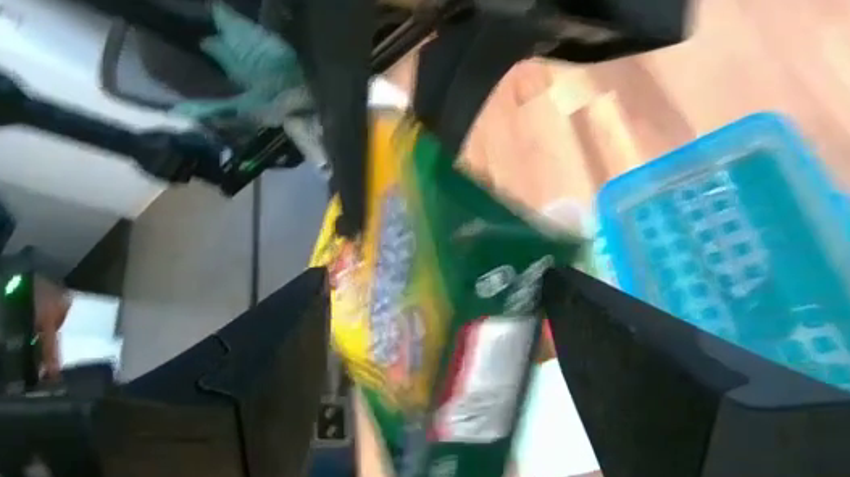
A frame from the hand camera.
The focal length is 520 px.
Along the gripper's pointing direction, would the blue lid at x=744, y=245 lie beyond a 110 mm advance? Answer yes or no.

Yes

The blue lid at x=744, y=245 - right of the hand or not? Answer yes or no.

Yes

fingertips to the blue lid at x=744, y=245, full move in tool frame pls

Right 226 mm; down 97 mm; forward 222 mm

